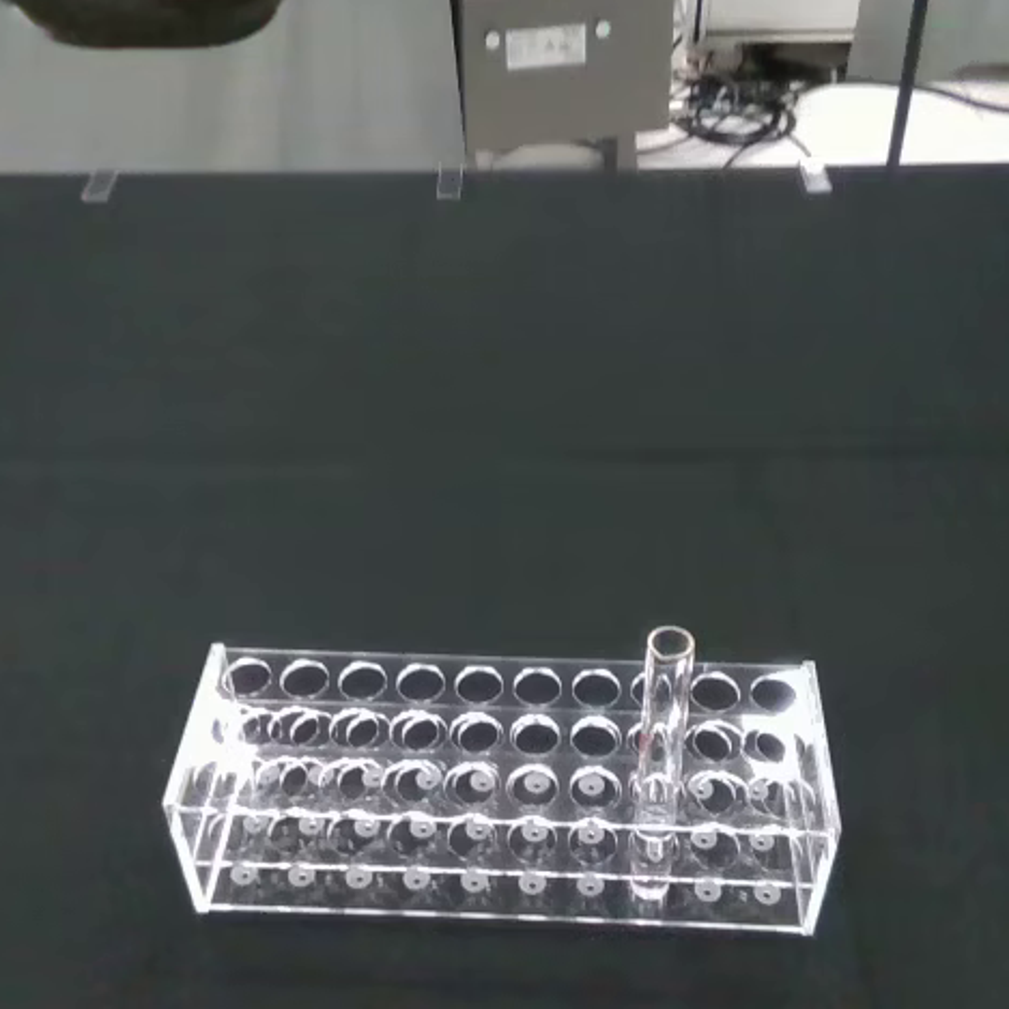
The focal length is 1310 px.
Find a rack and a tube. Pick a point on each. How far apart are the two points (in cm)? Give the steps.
Rack: pixel (502, 803), depth: about 50.7 cm
Tube: pixel (663, 732), depth: about 47.4 cm
Offset across the image: about 6.7 cm
Depth offset = 50.7 - 47.4 = 3.3 cm
Total distance = sqrt(offset across the image^2 + depth offset^2) = sqrt(6.7^2 + 3.3^2) = 7.5 cm
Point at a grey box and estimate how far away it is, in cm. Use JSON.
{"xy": [564, 50], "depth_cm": 189.8}
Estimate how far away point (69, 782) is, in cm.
58.4
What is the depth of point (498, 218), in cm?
93.6
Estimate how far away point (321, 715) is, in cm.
53.4
